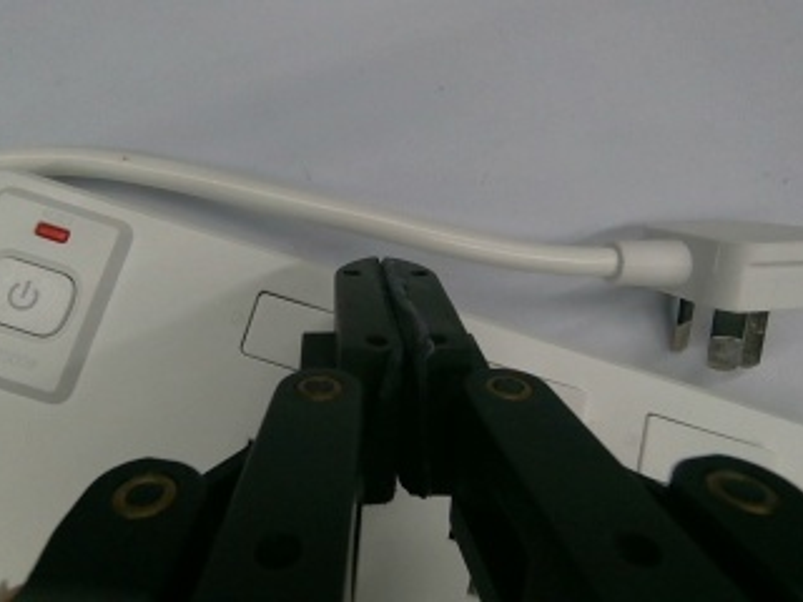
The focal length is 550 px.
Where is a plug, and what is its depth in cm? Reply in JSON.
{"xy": [766, 267], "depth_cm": 11.9}
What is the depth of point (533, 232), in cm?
15.2
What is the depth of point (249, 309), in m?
0.113
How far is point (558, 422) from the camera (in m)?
0.068
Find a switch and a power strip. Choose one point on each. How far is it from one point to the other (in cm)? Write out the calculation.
Switch: at (23, 294), depth ≈ 10.7 cm
Power strip: at (101, 354), depth ≈ 10.9 cm
Offset across the image ≈ 1.9 cm
Depth offset = 10.9 − 10.7 = 0.2 cm
Straight-line distance = √(offset across the image² + depth offset²) = √(1.9² + 0.2²) = 1.9 cm
